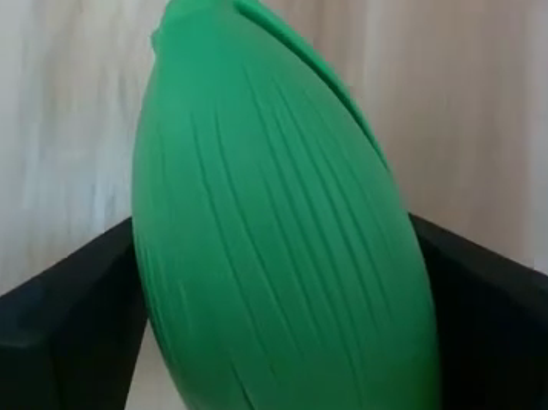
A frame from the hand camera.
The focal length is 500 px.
- gap between jaw tips and the green ribbed pod-shaped toy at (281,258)?
1: 0.9 in 2: 1.5 in
- 2: 1.5 in
